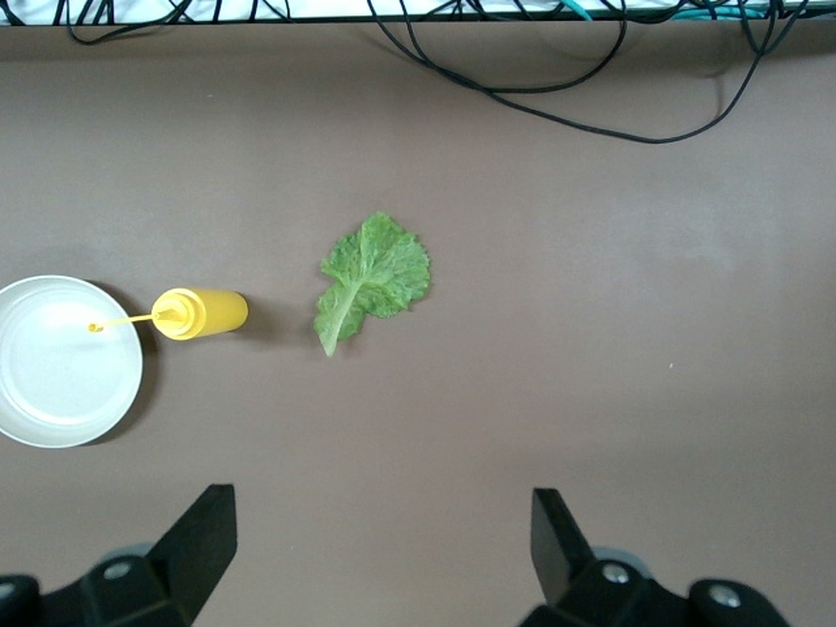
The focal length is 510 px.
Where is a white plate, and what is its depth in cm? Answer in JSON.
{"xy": [60, 362], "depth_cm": 59.0}
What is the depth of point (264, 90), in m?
0.60
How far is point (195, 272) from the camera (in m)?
0.60
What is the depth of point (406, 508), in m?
0.61
